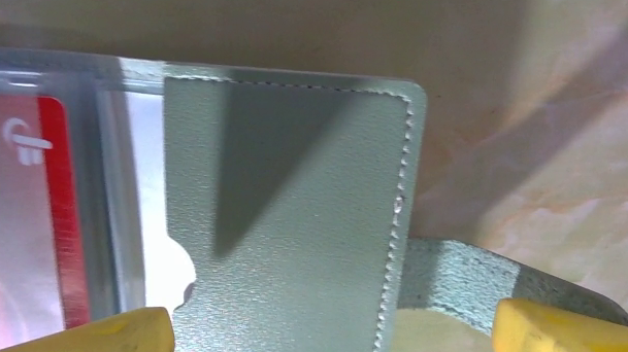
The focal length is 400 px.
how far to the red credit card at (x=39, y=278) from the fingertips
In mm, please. 72 mm.
